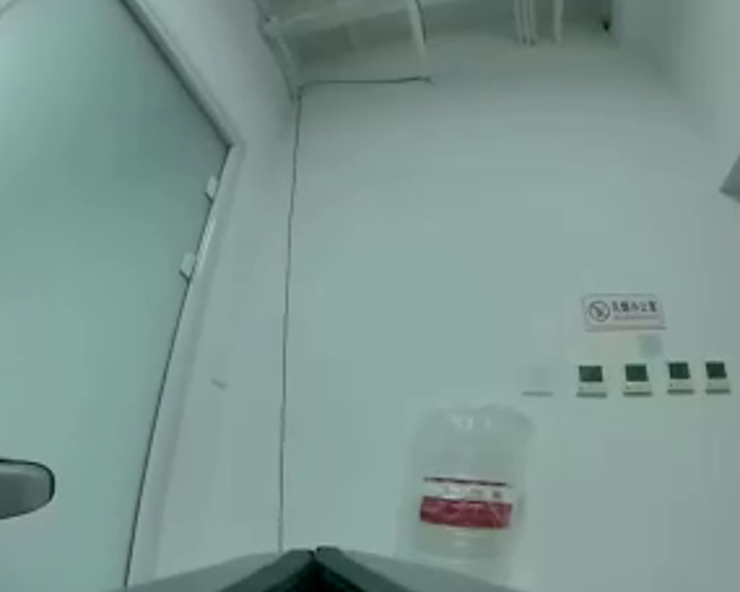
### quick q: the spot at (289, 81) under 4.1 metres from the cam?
yes

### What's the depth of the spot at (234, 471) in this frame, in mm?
1150

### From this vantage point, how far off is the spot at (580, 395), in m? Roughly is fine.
1.08

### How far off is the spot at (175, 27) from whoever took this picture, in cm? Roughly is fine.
123

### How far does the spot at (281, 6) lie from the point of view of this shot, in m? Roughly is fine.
1.97

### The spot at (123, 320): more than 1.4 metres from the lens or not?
no

